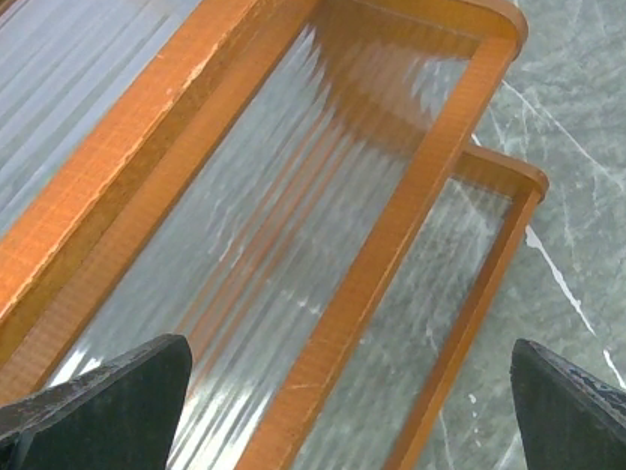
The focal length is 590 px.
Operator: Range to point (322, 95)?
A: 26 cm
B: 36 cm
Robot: B
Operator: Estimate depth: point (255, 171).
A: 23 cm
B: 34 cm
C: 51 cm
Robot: B
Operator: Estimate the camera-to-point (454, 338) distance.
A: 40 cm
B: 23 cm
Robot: A
